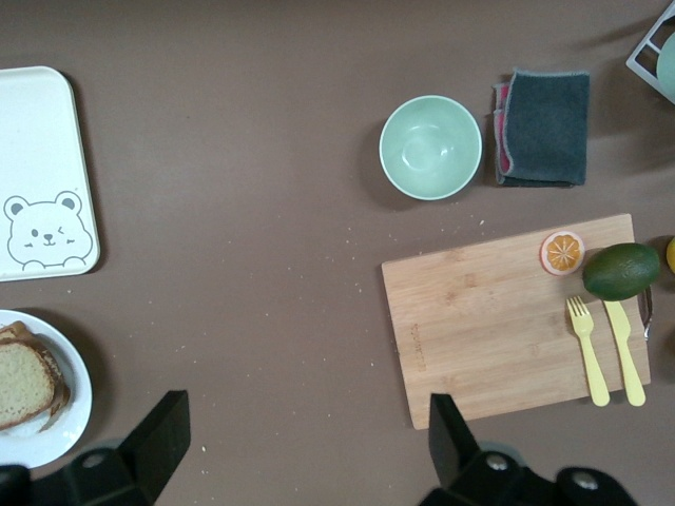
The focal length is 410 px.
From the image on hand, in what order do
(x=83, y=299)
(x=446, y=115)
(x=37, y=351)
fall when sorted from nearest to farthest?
(x=446, y=115), (x=37, y=351), (x=83, y=299)

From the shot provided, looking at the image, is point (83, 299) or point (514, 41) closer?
point (514, 41)

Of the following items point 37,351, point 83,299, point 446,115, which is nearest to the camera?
point 446,115

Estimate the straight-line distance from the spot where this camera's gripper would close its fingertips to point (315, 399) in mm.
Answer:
435

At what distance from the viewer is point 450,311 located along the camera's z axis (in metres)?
0.539

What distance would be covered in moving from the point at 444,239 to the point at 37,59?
0.580m

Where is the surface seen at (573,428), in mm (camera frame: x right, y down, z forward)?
(329, 246, 571)

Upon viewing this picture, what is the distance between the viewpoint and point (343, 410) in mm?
575

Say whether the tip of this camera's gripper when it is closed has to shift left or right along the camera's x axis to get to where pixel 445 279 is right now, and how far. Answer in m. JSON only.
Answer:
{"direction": "right", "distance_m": 0.149}

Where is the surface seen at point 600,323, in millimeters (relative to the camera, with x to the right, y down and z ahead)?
(347, 91, 539)

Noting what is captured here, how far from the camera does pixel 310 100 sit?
525 millimetres

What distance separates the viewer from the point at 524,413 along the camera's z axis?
569 mm

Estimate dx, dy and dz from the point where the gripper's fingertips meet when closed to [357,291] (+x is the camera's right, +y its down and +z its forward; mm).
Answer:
(34, -10, 390)

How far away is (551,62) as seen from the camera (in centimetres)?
51.5

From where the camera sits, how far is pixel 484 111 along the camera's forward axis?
1.716ft

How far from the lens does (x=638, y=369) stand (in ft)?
1.793

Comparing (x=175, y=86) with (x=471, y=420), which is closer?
(x=175, y=86)

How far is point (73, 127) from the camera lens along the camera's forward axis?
526 mm

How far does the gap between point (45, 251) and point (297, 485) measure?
48.2 cm

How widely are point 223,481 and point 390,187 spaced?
486 mm

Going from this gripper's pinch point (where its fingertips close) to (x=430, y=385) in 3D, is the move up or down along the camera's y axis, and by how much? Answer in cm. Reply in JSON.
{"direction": "down", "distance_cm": 11.8}

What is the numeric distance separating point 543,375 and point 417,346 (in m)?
0.178

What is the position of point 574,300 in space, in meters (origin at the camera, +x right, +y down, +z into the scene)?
(0.308, 0.061, 0.533)

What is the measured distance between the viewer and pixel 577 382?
1.806ft

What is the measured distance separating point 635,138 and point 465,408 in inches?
16.54

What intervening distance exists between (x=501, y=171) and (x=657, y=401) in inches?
15.71
